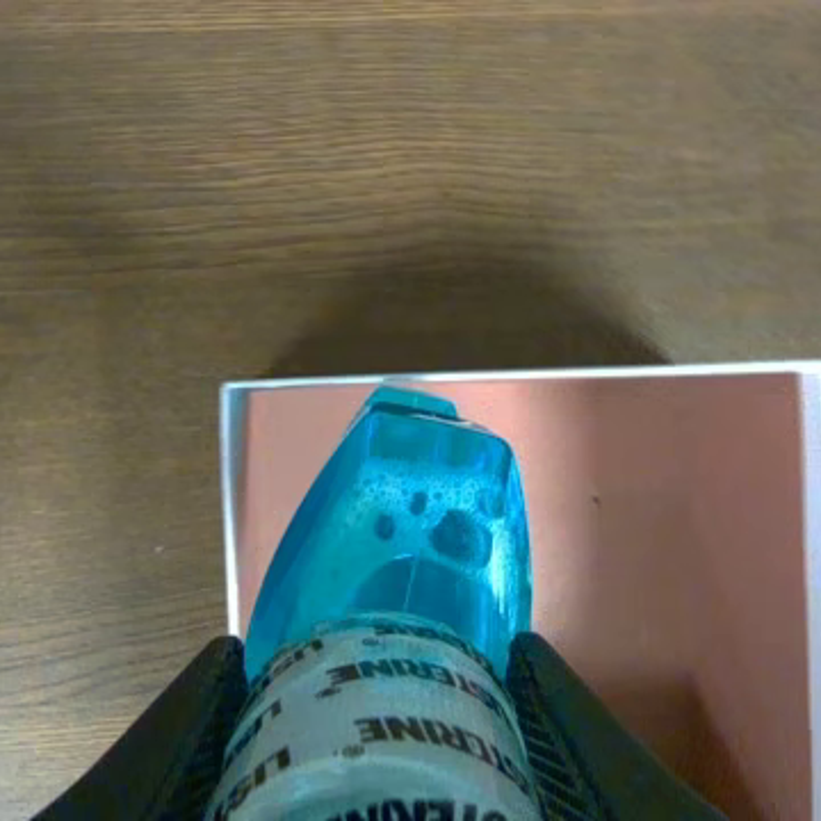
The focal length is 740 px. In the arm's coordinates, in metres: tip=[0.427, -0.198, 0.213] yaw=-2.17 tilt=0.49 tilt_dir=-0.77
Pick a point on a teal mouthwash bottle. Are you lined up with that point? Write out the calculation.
Teal mouthwash bottle: at (407, 537)
Going straight down, the gripper lands at: (377, 674)
Gap right in the picture ≈ 0.003 m
Gap up in the picture ≈ 0.018 m
Picture right, in the arm's axes = (cos(yaw), sin(yaw)) = (cos(-2.17), sin(-2.17)) = (-0.564, -0.826)
Picture up, in the arm's axes = (-sin(yaw), cos(yaw)) = (0.826, -0.564)
Move = gap right × picture right + gap up × picture up = 0.003 × (-0.564, -0.826) + 0.018 × (0.826, -0.564) = (0.013, -0.013) m
Target = tip + move = (0.427, -0.198) + (0.013, -0.013) = (0.440, -0.211) m
Distance to move = √(0.013² + (-0.013)²) = 0.018 m
Lined up (within 0.02 m)? 0.018 < 0.02, so yes
